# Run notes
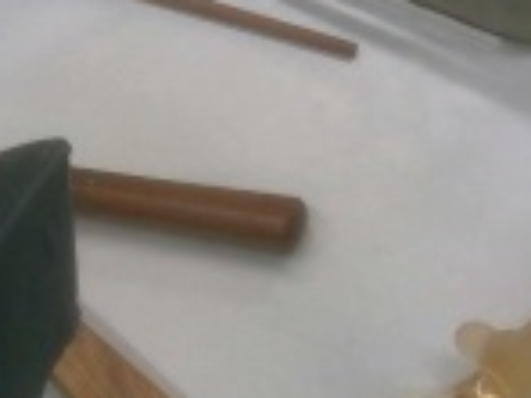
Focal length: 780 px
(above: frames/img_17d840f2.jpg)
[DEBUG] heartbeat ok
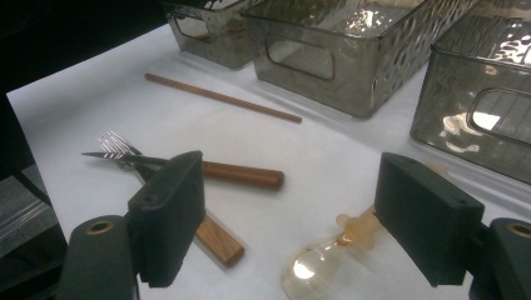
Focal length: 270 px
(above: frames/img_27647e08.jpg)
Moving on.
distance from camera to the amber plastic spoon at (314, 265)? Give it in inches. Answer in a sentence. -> The depth is 6.5 inches.
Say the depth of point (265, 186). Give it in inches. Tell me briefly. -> Roughly 8.1 inches.
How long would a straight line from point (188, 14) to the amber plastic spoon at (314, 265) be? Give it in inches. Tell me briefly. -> Somewhere around 13.0 inches.
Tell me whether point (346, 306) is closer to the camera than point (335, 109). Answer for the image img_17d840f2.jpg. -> Yes
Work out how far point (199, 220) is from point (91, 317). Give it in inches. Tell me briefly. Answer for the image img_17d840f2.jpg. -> Around 1.5 inches, point to point.
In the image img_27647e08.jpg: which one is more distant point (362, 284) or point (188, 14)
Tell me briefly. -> Farther: point (188, 14)
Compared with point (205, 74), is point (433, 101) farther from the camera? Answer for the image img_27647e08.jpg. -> No
